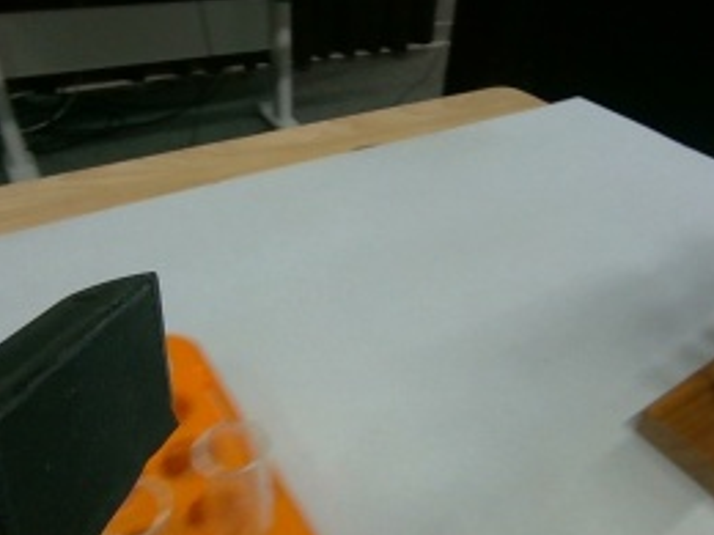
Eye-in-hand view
Q1. Tell me the distance between pixel (418, 157) and pixel (303, 226). [cm] Roughly is fine.
A1. 14 cm

Q2. As seen in the photo, which lies farther from the camera: pixel (402, 465) or pixel (363, 31)?
A2. pixel (363, 31)

Q3. Does pixel (424, 75) lie farther from the camera than pixel (619, 415)?
A3. yes

